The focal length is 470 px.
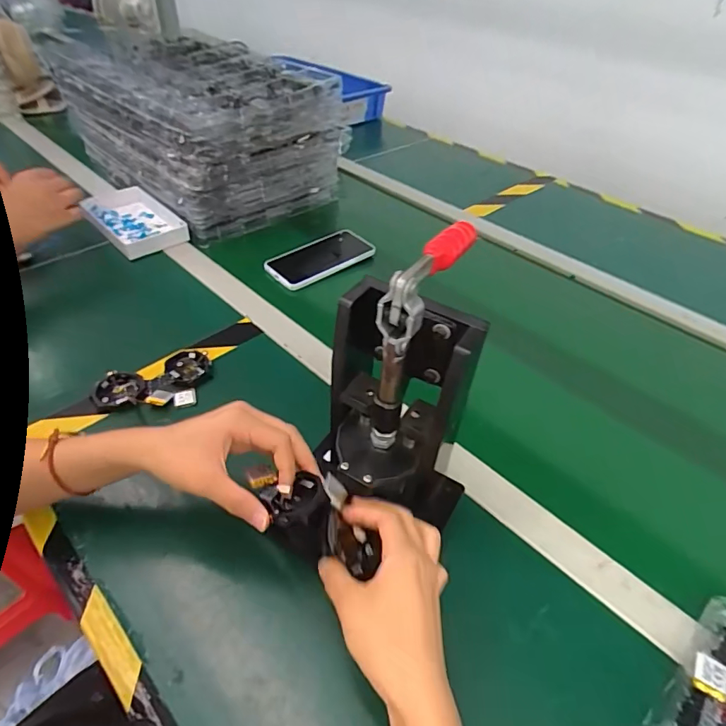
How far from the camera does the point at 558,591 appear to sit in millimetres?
381

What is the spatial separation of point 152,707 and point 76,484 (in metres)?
0.166

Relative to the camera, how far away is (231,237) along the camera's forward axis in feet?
2.487

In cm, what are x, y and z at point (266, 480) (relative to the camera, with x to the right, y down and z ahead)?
(-7.4, 9.0, 35.8)

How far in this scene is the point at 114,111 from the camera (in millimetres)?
736

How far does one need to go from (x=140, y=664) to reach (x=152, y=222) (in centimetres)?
65.4

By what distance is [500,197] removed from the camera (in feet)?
3.076

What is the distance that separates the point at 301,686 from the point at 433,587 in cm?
12.5

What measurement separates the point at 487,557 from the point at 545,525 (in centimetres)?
6.9

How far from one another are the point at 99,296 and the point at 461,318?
574 mm

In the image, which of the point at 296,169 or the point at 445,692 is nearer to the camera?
the point at 445,692

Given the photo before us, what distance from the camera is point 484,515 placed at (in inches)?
16.67

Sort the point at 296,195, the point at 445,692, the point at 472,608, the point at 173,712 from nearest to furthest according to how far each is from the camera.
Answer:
the point at 445,692 → the point at 173,712 → the point at 472,608 → the point at 296,195

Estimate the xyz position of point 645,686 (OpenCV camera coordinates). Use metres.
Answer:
(0.199, 0.228, 0.328)

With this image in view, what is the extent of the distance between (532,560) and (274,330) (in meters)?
0.386

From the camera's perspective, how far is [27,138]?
1003 mm

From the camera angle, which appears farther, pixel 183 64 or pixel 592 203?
pixel 592 203

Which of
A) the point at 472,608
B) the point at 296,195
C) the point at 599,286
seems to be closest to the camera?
the point at 472,608

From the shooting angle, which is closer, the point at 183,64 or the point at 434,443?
the point at 434,443

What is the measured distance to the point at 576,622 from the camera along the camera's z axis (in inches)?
14.30

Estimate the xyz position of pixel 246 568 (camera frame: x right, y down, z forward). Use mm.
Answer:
(-99, 174, 394)

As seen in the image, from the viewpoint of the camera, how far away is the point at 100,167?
2.851 ft

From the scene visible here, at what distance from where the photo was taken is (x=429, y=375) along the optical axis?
0.336 m
